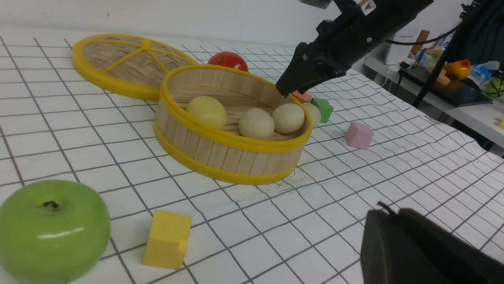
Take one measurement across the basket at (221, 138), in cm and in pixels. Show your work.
Actual size ≈ 19.8 cm
Edges: (158, 100), (302, 150)
Size in pixels = √((302 - 158)² + (150 - 100)²) = 152 px
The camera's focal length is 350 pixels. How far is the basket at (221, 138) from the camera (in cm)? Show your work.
Distance = focal length · actual size / size in pixels = 350 · 19.8 / 152 = 45.6 cm
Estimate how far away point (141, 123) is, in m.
0.492
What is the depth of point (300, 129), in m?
0.526
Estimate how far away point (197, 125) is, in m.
0.415
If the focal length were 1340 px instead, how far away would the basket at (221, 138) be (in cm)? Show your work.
Distance = focal length · actual size / size in pixels = 1340 · 19.8 / 152 = 174.6 cm
